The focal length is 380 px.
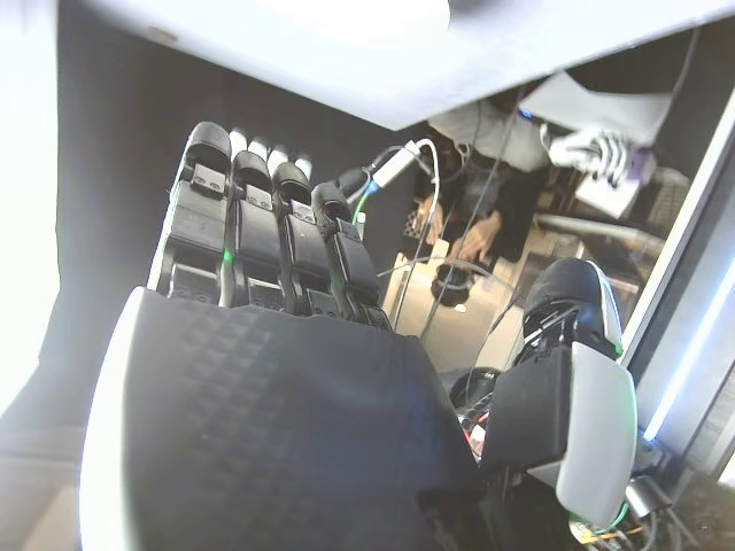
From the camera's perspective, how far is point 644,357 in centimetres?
44.2

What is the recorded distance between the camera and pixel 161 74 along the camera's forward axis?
2.617 ft

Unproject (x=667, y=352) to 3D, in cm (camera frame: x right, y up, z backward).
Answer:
(32.3, -5.6, -41.7)

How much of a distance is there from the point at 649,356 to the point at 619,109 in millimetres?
654

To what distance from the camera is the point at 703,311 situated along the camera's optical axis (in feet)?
1.287

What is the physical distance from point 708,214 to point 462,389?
0.372 metres

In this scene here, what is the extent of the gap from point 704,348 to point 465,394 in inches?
11.53

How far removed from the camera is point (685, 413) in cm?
38.7

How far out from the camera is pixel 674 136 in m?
0.866

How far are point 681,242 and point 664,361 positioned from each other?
0.137 meters

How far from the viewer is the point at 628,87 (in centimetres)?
78.7

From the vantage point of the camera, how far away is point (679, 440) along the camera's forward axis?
15.17 inches

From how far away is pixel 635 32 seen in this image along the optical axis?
0.929 ft

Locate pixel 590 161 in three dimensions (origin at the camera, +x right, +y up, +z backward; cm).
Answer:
(53.4, 35.6, -94.7)

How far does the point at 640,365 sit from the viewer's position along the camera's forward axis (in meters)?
0.444

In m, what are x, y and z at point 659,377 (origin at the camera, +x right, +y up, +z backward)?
(0.316, -0.084, -0.420)
